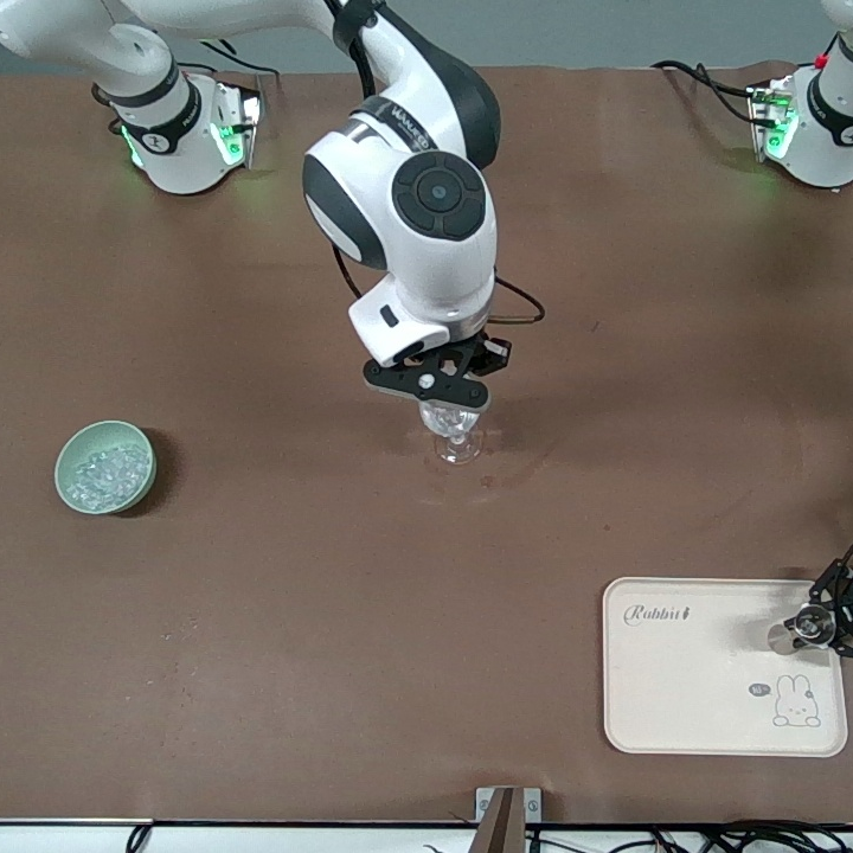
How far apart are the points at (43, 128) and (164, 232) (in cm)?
32.6
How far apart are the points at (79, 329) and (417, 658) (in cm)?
73.6
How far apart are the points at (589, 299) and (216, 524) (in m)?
0.64
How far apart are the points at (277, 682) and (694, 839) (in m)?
0.56
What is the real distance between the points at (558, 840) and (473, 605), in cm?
30.3
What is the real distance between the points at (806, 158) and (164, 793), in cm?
129.6
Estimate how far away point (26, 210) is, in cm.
129.2
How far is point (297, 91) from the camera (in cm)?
137.1
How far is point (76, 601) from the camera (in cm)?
106.4
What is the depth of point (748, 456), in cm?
111.5
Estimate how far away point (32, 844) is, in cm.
96.7
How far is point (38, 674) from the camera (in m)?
1.03
